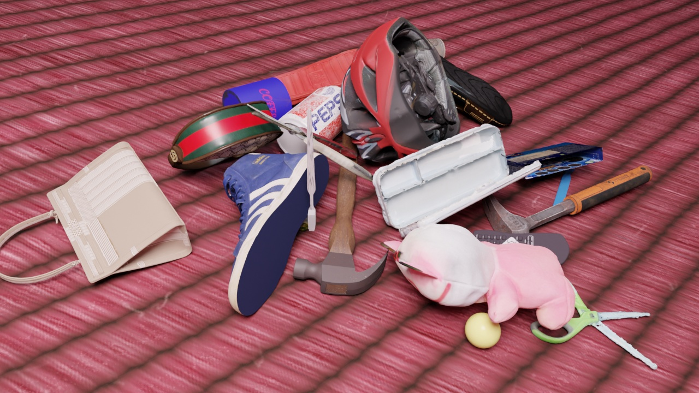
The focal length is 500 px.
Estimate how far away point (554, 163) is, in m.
0.803
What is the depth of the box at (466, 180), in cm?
66.9
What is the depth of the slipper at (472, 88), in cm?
94.7
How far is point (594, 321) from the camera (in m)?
0.619
